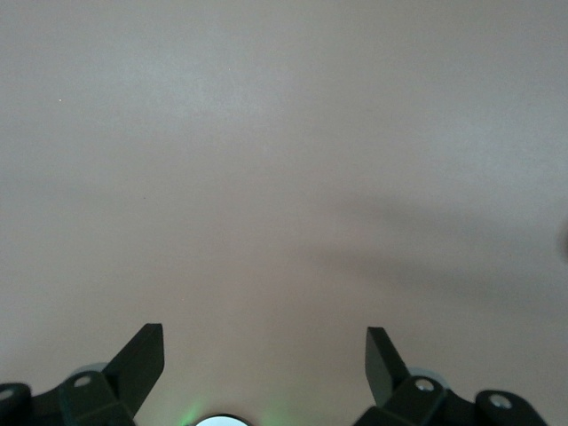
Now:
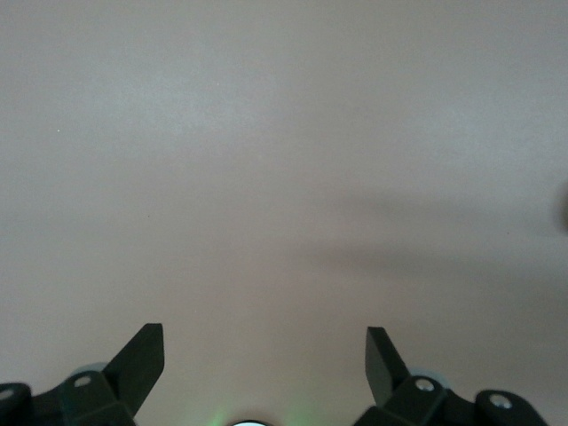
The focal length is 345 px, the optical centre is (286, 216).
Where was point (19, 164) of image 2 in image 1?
[16, 130]
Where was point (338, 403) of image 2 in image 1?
[317, 407]
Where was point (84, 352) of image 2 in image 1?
[66, 329]
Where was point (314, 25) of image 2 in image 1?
[335, 18]
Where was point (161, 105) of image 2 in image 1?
[168, 84]
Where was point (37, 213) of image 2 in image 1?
[31, 182]
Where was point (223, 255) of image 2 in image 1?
[216, 245]
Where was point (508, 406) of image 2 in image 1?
on the gripper
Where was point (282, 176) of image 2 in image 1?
[285, 171]
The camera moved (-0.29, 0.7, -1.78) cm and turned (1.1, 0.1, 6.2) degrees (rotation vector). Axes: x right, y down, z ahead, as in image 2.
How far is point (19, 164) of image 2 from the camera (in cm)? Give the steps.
Same point in image 1: (16, 130)
Lens distortion: small
Corrected for the turn = (16, 130) rotated by (-1.1, -0.1, -6.2) degrees = (9, 166)
Disparity in x = 9 - 19 = -10 px
Pixels from centre = 9 - 286 = -277 px
Depth = (focal length * move right - pixels from centre * move ahead) / disparity = (345 * (-0.29) - (-277) * (-1.78)) / (-10) = (-100.05 - 493.06) / (-10) = -593.11 / (-10) = 59.3 cm
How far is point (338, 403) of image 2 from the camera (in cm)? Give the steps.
Same point in image 1: (317, 407)
Lens distortion: small
Corrected for the turn = (317, 407) rotated by (-1.1, -0.1, -6.2) degrees = (338, 411)
Disparity in y = 411 - 403 = 8 px, too small to triangulate
Depth by eye ≈ 67.4 cm
